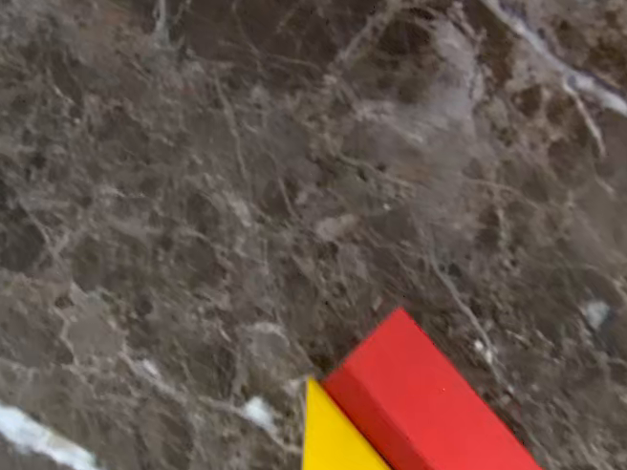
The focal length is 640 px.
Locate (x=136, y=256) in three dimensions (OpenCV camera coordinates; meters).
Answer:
(-0.048, 0.007, 0.190)

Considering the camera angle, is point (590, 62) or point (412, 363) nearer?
point (412, 363)

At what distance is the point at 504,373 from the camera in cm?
18.4

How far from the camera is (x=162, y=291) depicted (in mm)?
188

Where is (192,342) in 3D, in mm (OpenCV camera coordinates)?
(-33, 30, 186)

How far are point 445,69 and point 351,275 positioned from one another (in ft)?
0.216

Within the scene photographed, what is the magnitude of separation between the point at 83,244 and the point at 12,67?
5.0 centimetres

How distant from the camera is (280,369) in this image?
18.4 centimetres

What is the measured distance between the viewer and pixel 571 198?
0.192 meters

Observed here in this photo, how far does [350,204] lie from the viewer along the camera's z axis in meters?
0.192

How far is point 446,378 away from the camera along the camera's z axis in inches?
6.64

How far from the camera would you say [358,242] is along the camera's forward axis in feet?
0.625

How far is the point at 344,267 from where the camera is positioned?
0.189 meters

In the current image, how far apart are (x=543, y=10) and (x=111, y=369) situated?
0.164 metres

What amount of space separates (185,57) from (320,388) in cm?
10.0

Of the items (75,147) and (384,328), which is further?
(75,147)

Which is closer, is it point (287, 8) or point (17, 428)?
point (17, 428)

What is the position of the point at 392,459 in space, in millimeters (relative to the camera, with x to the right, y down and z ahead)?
(22, 57, 164)

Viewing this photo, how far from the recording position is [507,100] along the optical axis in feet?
0.648

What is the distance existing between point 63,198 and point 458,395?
0.121 m

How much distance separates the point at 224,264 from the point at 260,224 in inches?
0.59
